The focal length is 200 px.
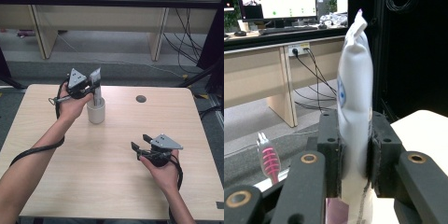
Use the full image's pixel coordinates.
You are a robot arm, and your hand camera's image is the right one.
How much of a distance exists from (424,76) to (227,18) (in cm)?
323.7

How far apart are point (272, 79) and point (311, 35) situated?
0.61 metres

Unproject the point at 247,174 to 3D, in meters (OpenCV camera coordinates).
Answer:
(-0.560, 0.400, 1.275)

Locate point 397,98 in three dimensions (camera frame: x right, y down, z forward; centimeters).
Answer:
(42.0, -9.2, 137.5)

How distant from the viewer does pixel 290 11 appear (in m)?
1.63

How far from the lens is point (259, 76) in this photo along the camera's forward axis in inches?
55.61

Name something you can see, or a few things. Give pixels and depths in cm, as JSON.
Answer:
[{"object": "toothbrush", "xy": [270, 160], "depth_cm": 13.5}, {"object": "tube", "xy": [354, 88], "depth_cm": 7.5}]

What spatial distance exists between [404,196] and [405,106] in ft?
4.42

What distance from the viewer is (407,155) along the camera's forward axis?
75 millimetres

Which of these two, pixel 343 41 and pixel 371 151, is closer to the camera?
pixel 371 151

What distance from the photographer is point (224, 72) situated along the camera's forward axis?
4.156 ft

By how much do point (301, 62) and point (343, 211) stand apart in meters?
1.47

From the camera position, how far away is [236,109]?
208.6 centimetres

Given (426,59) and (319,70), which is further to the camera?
(319,70)

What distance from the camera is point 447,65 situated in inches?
41.20

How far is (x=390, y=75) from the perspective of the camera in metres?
1.36

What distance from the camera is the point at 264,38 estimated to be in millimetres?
871

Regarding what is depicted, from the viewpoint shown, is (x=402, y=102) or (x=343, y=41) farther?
(x=343, y=41)
